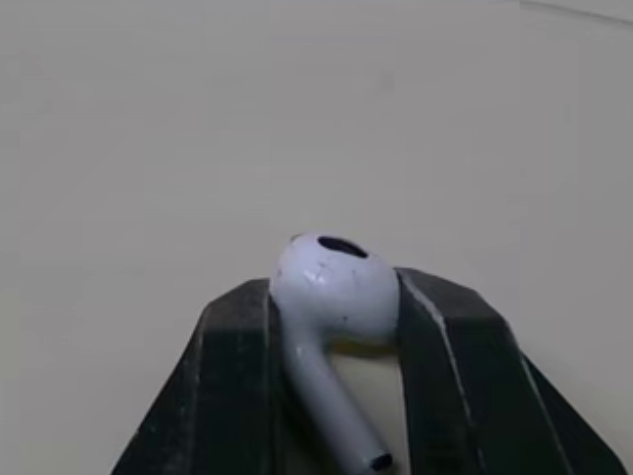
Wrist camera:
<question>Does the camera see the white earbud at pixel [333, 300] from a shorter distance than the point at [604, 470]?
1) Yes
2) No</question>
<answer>2</answer>
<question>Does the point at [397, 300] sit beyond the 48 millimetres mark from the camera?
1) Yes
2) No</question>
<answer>1</answer>
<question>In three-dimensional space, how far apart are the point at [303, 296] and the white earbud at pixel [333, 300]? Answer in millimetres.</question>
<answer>4 millimetres</answer>
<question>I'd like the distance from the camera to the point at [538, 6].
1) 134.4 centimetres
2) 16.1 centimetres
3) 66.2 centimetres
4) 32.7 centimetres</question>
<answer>2</answer>
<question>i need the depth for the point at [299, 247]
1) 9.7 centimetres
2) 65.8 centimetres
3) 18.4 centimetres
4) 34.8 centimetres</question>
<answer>1</answer>
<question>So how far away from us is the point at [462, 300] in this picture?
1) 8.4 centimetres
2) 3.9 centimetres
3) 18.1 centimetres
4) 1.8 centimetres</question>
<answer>1</answer>
